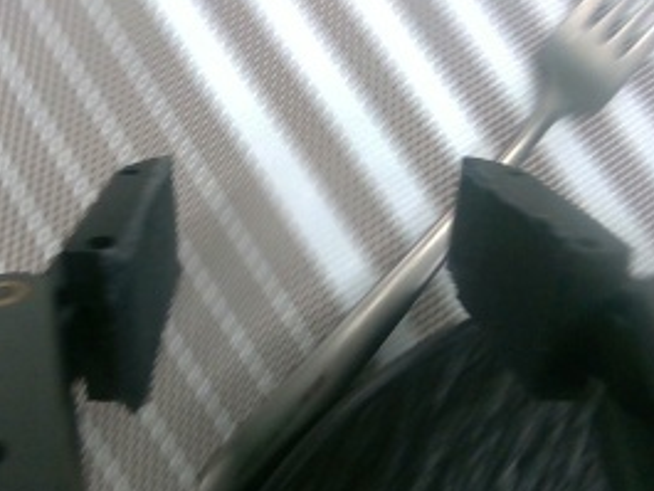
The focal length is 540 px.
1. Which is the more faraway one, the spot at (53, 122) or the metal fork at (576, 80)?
The metal fork at (576, 80) is the farther one.
